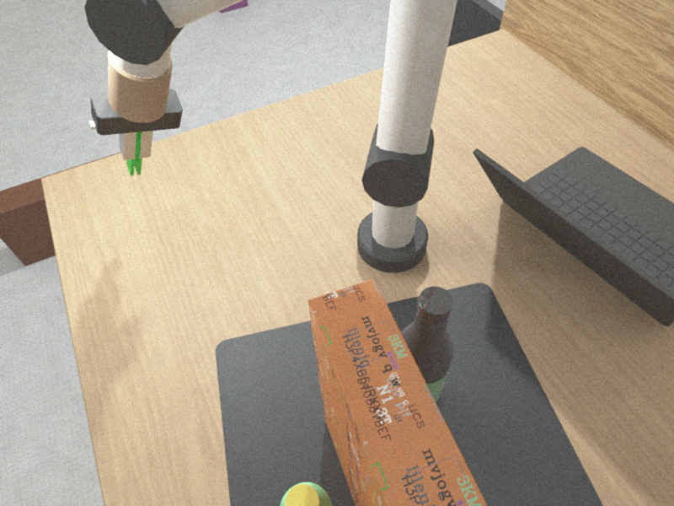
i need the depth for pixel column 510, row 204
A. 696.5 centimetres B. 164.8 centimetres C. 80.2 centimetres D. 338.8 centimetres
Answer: C.
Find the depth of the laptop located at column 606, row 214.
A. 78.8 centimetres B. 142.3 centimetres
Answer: A.
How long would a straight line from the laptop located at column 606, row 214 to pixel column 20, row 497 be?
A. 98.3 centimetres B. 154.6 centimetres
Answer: B.
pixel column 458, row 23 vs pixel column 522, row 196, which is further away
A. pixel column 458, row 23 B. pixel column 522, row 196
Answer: A.
